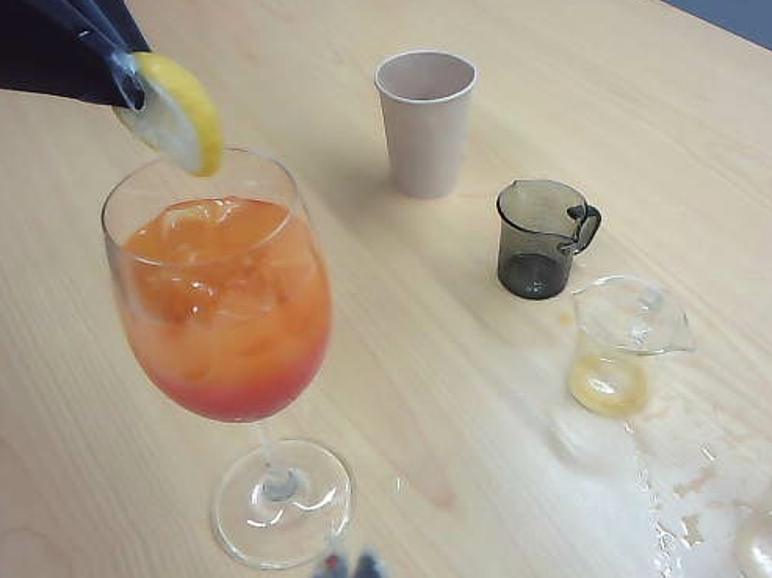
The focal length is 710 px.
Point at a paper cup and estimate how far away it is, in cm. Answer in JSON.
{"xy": [426, 85], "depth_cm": 55.3}
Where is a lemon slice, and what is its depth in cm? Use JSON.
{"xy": [176, 121], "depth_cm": 23.4}
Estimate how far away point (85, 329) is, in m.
0.467
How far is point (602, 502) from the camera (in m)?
0.378
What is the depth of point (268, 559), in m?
0.356
